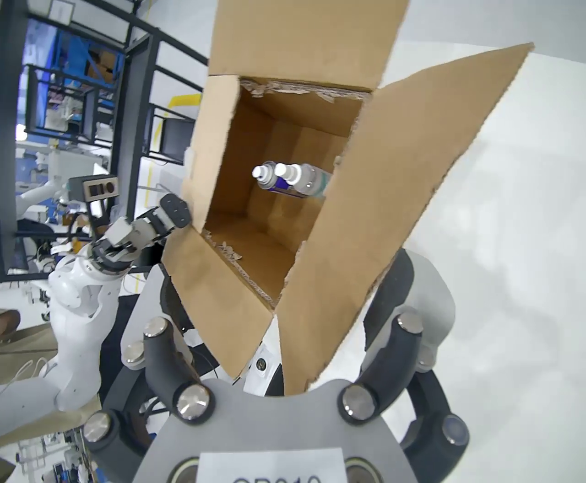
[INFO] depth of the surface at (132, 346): 7.6 centimetres.
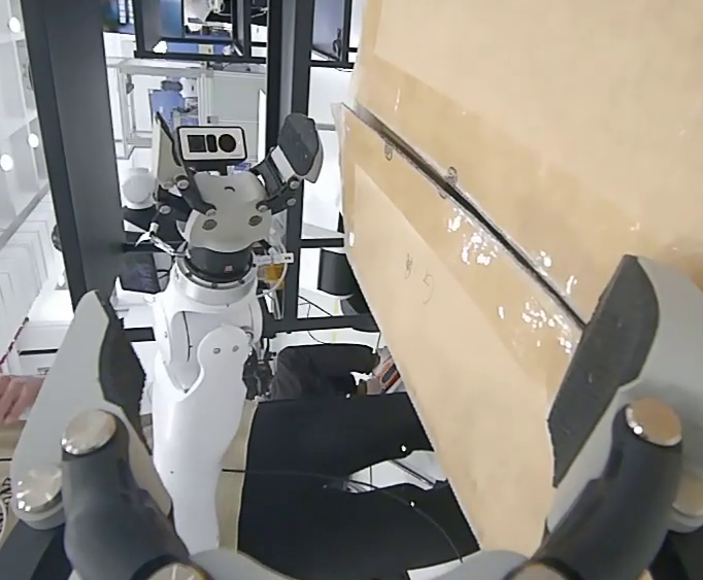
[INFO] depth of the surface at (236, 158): 47.9 centimetres.
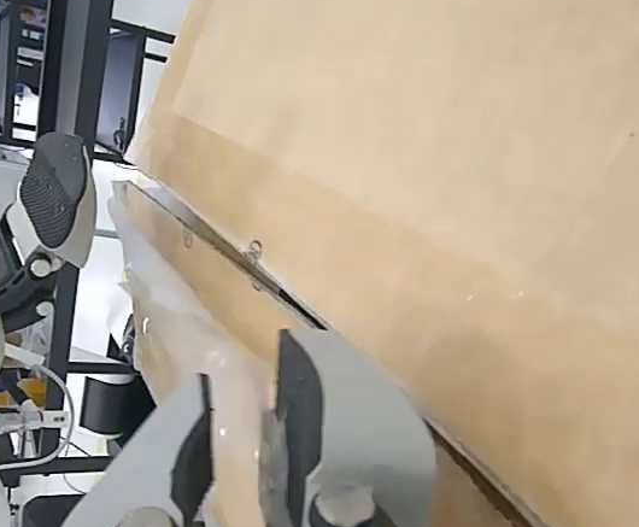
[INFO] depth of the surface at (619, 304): 9.5 centimetres.
